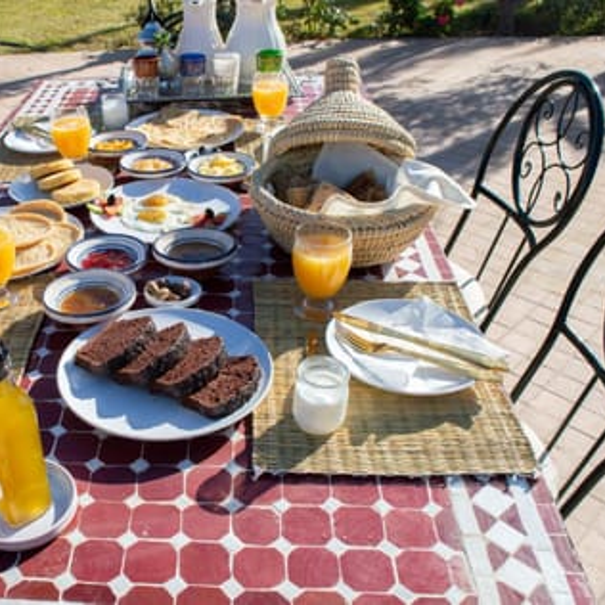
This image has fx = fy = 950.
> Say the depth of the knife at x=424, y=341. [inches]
47.6 inches
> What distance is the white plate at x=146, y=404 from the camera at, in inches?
46.0 inches
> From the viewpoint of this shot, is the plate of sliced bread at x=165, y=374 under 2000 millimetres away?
Yes
